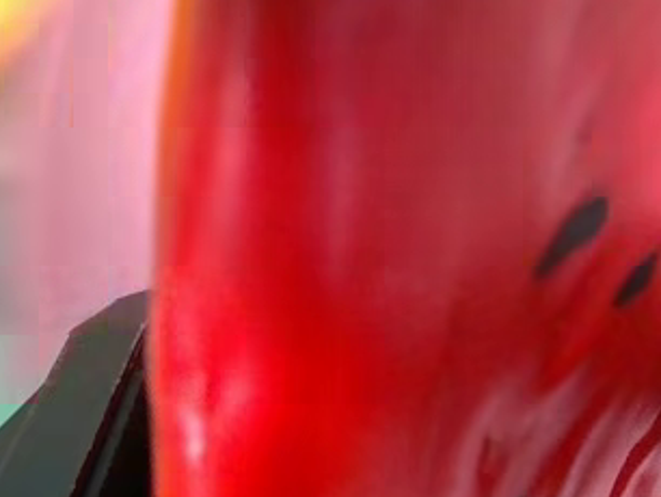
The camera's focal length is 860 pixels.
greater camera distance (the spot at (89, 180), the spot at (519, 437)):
the spot at (89, 180)
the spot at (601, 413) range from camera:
0.076 m
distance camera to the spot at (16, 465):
0.066 m
